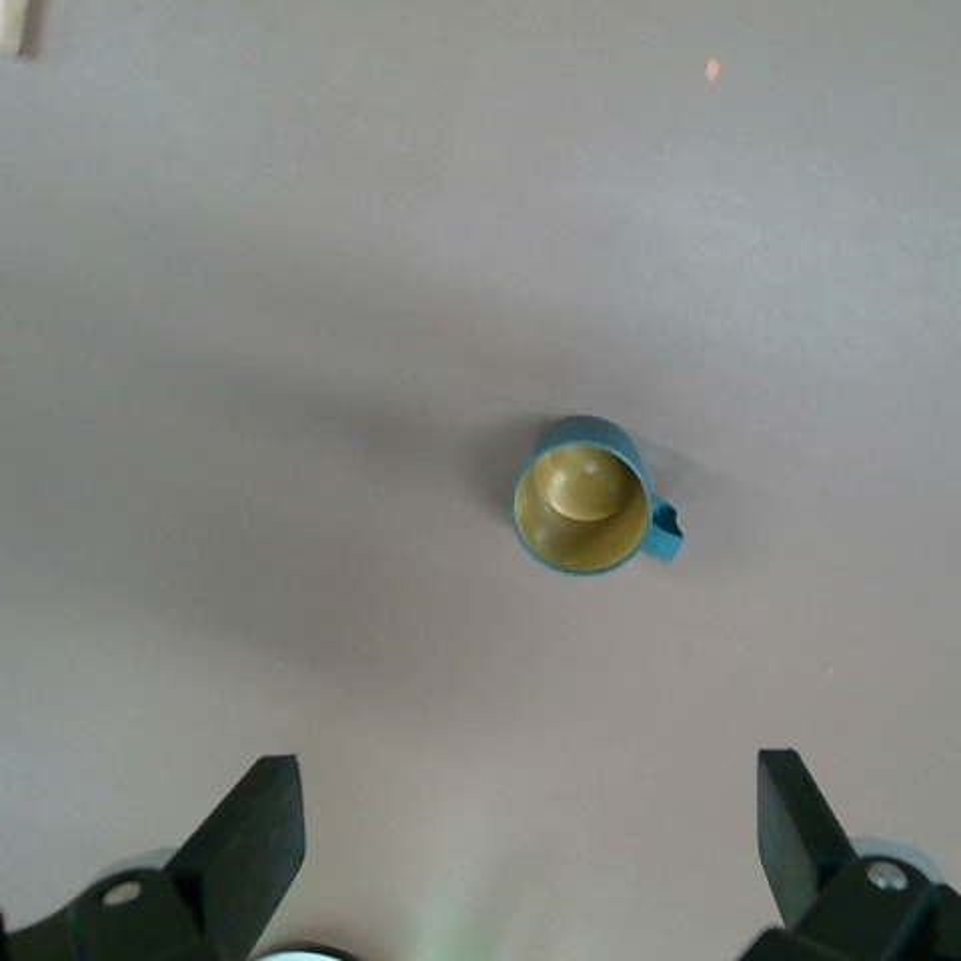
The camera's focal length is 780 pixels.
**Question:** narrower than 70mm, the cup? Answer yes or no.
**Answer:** No.

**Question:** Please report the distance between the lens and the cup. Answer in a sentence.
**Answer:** It's about 534mm away.

